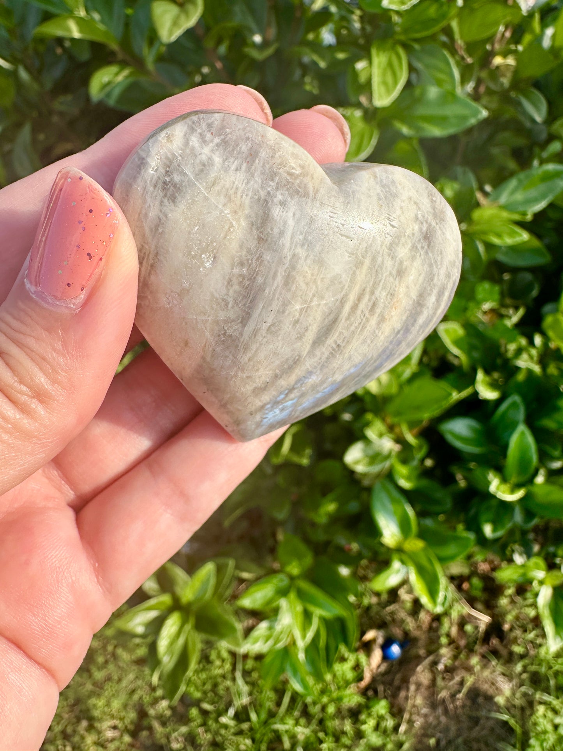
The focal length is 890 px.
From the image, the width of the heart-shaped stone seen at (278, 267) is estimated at 2.4 inches.
